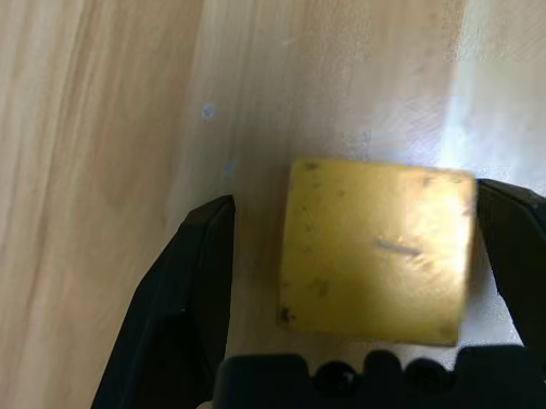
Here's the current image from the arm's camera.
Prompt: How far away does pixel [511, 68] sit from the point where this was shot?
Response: 12.9 cm

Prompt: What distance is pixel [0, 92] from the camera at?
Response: 15.5 cm

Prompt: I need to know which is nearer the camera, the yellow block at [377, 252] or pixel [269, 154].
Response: The yellow block at [377, 252]

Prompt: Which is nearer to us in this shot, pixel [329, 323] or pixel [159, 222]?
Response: Pixel [329, 323]

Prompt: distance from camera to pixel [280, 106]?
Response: 14.1 cm

